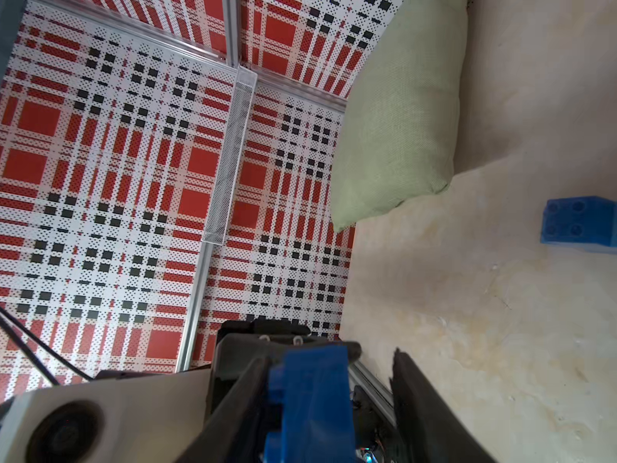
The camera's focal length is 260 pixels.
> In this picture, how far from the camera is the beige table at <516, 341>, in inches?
The beige table at <516, 341> sits about 11.3 in away.
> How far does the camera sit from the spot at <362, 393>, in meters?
About 0.579 m.
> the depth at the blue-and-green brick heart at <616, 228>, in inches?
I'd say 6.5 in.
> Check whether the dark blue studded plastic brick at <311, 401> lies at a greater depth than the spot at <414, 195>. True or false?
false
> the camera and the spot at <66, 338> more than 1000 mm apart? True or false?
false
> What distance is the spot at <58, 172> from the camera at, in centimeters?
Depth: 68.0 cm.
